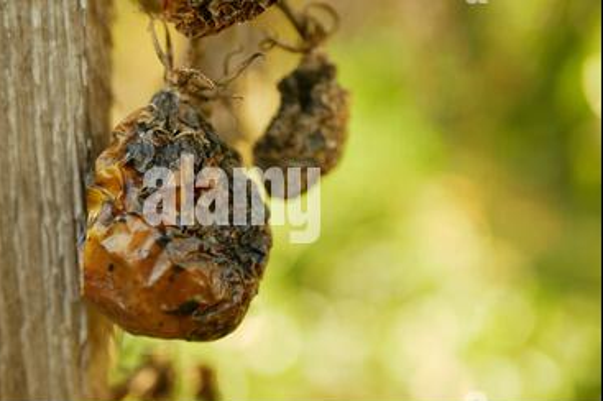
depth from camera for the surface at (x=153, y=372)
Report lengths in inches. A rough figure will do. Maybe 17 inches.
Would you say the moldy fruit at pixel (x=176, y=252) sits under 30 inches away from the camera? Reply YES or NO. YES
How far off is the surface at (x=36, y=253) from whoever took this picture? Report lengths in inches. A rough figure will do. Looks like 15 inches.
what depth is the surface at (x=101, y=33) at
Report lengths in inches. A rough figure will do. Maybe 15 inches.
